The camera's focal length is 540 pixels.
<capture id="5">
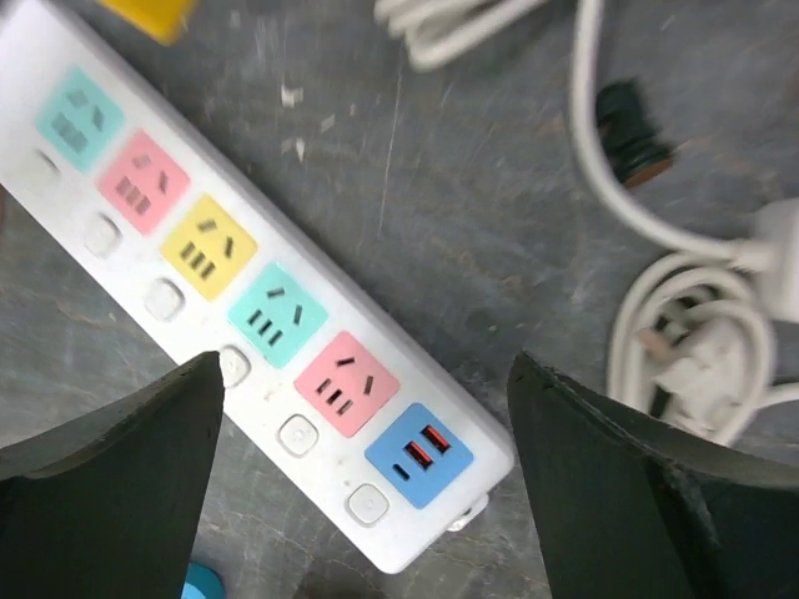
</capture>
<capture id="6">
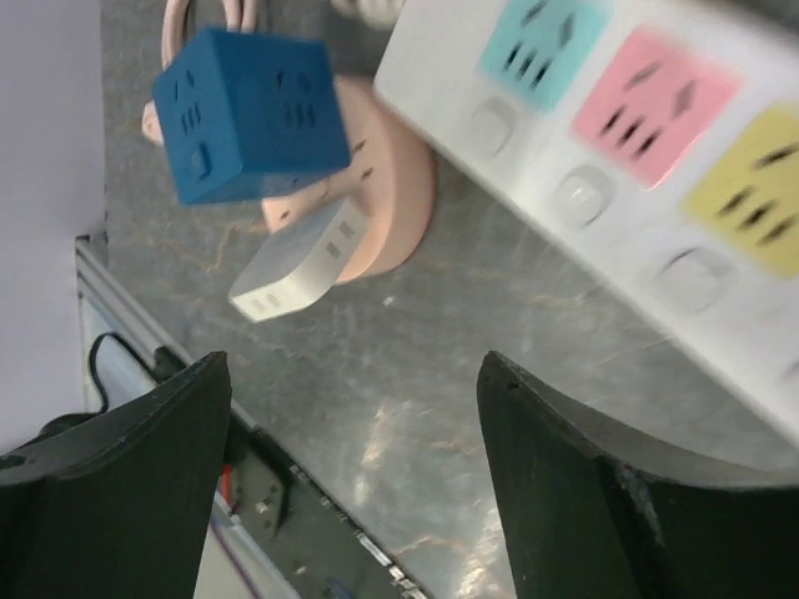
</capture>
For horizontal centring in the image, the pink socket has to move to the left.
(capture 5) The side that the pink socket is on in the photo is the left.
